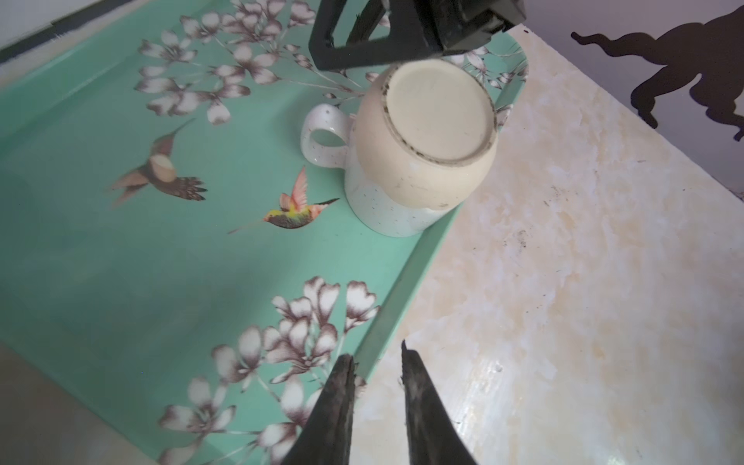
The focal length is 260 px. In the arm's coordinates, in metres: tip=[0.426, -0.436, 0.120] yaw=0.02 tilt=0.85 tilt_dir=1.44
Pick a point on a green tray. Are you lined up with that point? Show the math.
Green tray: pixel (100, 281)
Spot straight below the gripper: (349, 350)
Offset right in the picture ~ -0.162 m
Offset up in the picture ~ 0.041 m
Picture right, in the arm's axes = (cos(yaw), sin(yaw)) = (cos(0.02), sin(0.02)) = (1.000, 0.020)
Picture up, in the arm's axes = (-sin(yaw), cos(yaw)) = (-0.020, 1.000)
Move = offset right * picture right + offset up * picture up = -0.162 * (1.000, 0.020) + 0.041 * (-0.020, 1.000) = (-0.163, 0.038) m
New position = tip + move = (0.426, -0.436) + (-0.163, 0.038) = (0.263, -0.398) m
Distance to move = sqrt((-0.163)**2 + 0.038**2) = 0.167 m
Lined up (within 0.02 m)? 0.167 >= 0.02, so no
